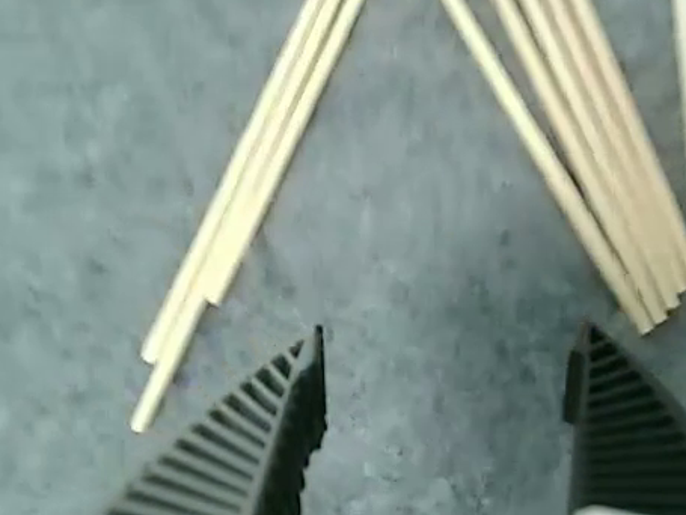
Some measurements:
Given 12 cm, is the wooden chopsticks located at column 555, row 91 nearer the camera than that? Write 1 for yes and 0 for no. 0
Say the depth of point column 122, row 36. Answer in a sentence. The distance between the lens and point column 122, row 36 is 22.8 cm.
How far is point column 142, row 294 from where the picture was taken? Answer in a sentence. From the viewpoint of this photo, point column 142, row 294 is 20.8 cm away.
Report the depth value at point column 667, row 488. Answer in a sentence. Looking through the camera, point column 667, row 488 is about 8.2 cm away.
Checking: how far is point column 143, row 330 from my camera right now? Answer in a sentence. The range from the camera to point column 143, row 330 is 20.6 cm.
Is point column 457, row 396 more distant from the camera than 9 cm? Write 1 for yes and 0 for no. 1
